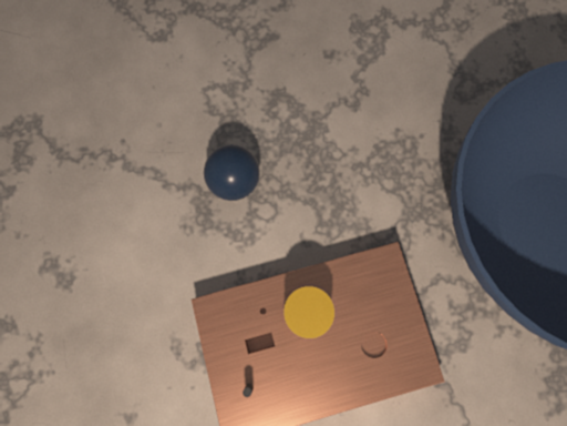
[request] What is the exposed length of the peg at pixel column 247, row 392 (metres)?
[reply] 0.02 meters
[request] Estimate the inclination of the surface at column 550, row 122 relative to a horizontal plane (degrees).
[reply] 48°
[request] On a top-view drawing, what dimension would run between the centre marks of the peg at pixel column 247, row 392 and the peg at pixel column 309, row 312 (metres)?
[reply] 0.06 meters
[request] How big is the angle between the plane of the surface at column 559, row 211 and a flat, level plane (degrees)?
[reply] 0°
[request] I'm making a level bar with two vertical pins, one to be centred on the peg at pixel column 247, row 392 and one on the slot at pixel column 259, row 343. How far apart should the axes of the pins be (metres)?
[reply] 0.03 meters
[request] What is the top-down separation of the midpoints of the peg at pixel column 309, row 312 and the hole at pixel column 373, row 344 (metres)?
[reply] 0.05 meters
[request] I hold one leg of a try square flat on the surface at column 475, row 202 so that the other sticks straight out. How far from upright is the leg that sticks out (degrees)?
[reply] 37°
